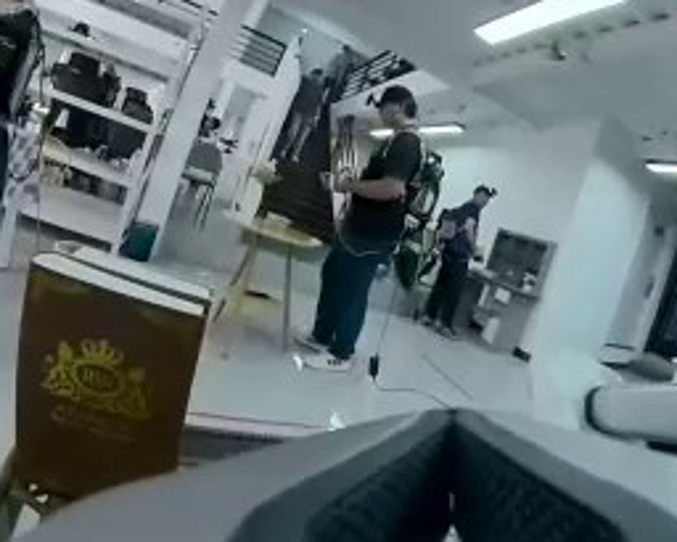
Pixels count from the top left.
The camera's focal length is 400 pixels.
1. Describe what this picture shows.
A tilted view of a bright white room shows a brown book-like object with a gold crest in the foreground, while people with headgear and backpacks stand behind it near a small table and a staircase.
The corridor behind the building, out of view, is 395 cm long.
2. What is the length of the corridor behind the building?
395 cm
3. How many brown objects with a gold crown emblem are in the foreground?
There is one.
4. Say which is nearer to the lens: the surface at 353,1 or the surface at 593,286.
The surface at 353,1.
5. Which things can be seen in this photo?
A brown book-like object with a gold crest, people wearing headgear and backpacks, a small wooden table, a staircase, white shelving, a chair and ceiling lights.
6. How far back from the lens is the point at 101,376?
1.1 feet.
